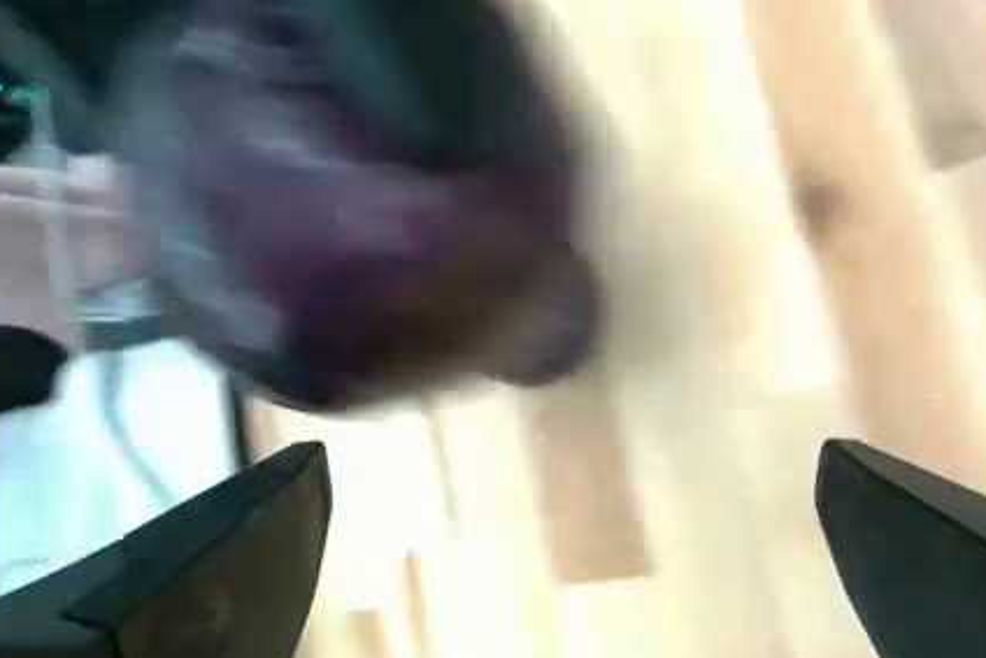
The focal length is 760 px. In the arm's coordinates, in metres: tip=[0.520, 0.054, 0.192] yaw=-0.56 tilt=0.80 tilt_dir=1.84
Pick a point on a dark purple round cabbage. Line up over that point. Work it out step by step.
Dark purple round cabbage: pixel (373, 273)
Going straight down, the gripper lands at: (862, 469)
Error right in the image ≈ 0.000 m
Error up in the image ≈ 0.021 m
Image right, in the arm's axes = (cos(yaw), sin(yaw)) = (cos(-0.56), sin(-0.56)) = (0.847, -0.531)
Image up, in the arm's axes = (-sin(yaw), cos(yaw)) = (0.531, 0.847)
Move = error right × image right + error up × image up = 0.000 × (0.847, -0.531) + 0.021 × (0.531, 0.847) = (0.011, 0.018) m
New position = tip + move = (0.520, 0.054) + (0.011, 0.018) = (0.531, 0.072) m
Length of the move = √(0.011² + 0.018²) = 0.021 m
Lined up already (within 0.02 m)? 0.021 ≥ 0.02, so no
